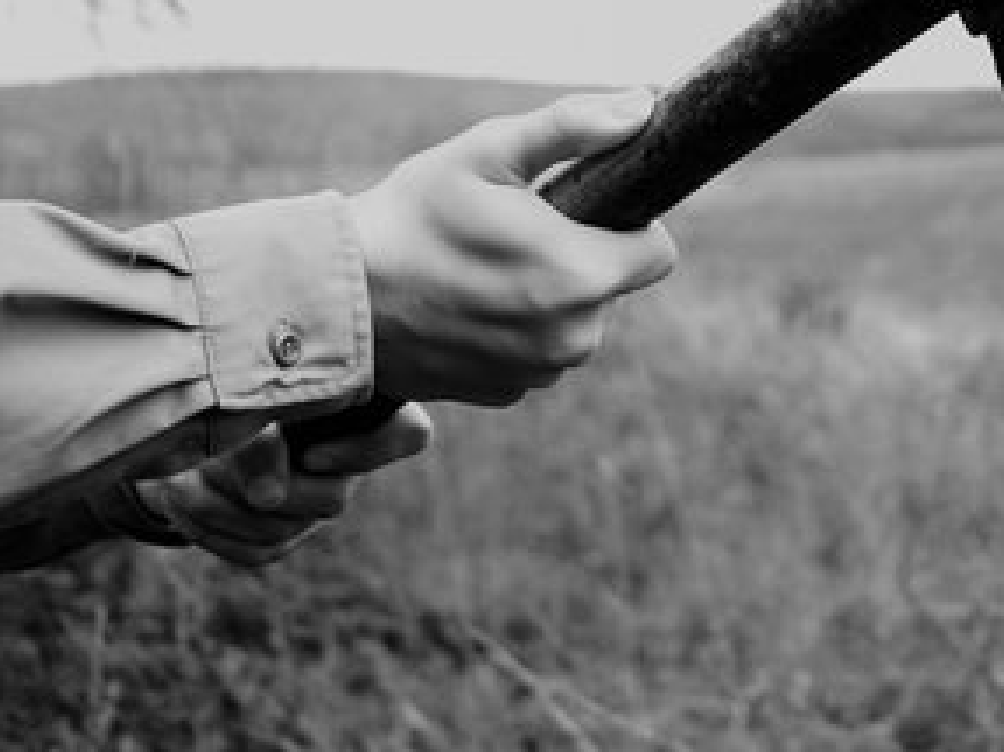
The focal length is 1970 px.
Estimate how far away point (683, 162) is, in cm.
89.2
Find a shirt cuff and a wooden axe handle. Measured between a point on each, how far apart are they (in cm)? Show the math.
Shirt cuff: pixel (281, 302), depth ≈ 81.4 cm
Wooden axe handle: pixel (722, 110), depth ≈ 87.9 cm
Difference across the image ≈ 19.8 cm
Depth difference = 87.9 - 81.4 = 6.5 cm
Straight-line distance = √(difference across the image² + depth difference²) = √(19.8² + 6.5²) = 20.8 cm
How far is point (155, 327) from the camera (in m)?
0.791
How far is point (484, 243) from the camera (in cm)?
86.3
